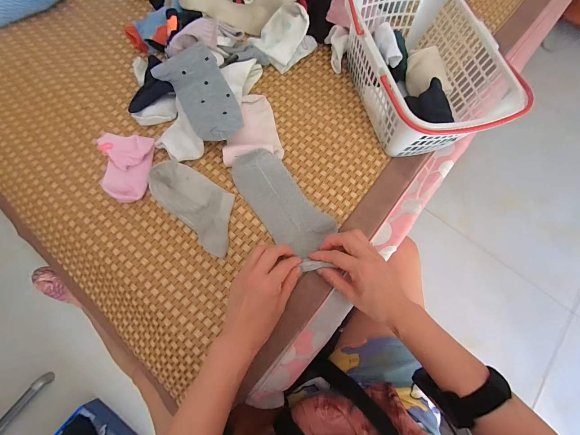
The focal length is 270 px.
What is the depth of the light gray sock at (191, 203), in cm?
39.3
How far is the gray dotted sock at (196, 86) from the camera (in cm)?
40.8
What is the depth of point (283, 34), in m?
0.446
